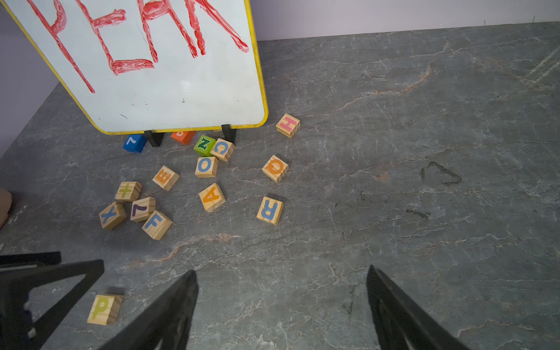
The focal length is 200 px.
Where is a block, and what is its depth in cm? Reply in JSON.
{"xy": [106, 308], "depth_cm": 25.4}
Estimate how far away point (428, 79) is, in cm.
34.0
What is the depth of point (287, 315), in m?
0.234
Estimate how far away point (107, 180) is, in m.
0.357
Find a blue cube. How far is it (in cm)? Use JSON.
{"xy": [135, 142], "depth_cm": 36.2}
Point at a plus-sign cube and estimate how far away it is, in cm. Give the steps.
Location: (129, 188)
Edge pixels: (119, 188), (139, 195)
Apparent size = sqrt((139 - 119)^2 + (195 - 188)^2) = 21 px
Physical size: about 3.5 cm
Depth = focal length * physical size / apparent size = 200 * 3.5 / 21 = 33.3 cm
